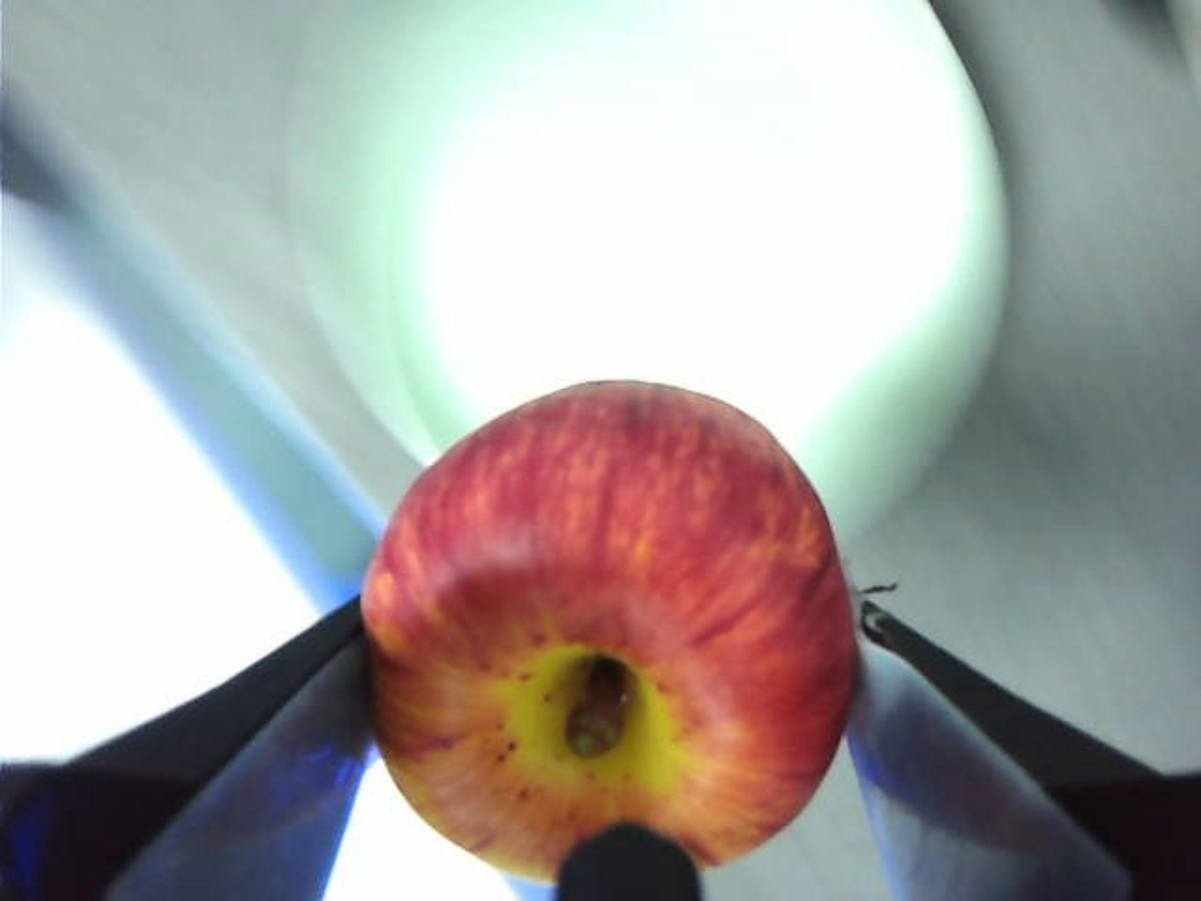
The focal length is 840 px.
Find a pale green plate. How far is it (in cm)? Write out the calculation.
Location: (659, 246)
Endpoints: (306, 270), (1003, 270)
Size in pixels = 1003 - 306 = 697 px
Physical size ≈ 23.5 cm
Distance from the camera = focal length * physical size / size in pixels = 840 * 23.5 / 697 = 28.3 cm
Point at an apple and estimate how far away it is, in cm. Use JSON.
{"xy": [612, 631], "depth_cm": 9.9}
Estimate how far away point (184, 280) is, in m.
0.329
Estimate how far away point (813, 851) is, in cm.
26.8
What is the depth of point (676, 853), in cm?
6.5
